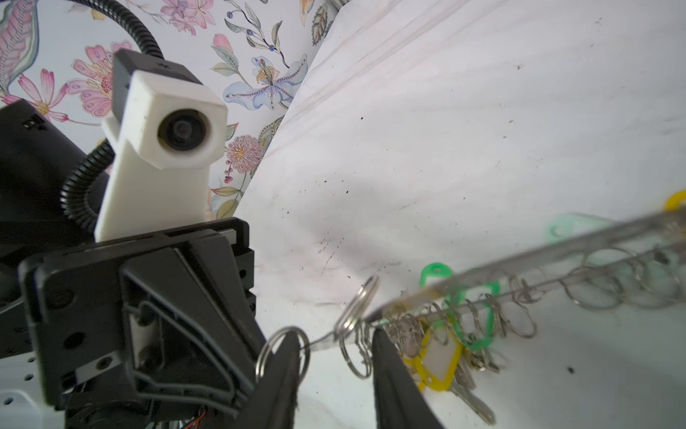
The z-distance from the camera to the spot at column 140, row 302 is 10.3 centimeters.
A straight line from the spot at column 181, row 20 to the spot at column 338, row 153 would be 45.1 centimeters long.
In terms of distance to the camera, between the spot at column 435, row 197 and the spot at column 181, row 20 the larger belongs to the spot at column 181, row 20.
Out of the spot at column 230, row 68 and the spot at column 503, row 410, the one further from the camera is the spot at column 230, row 68.
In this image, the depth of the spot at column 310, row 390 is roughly 23.9 centimeters.
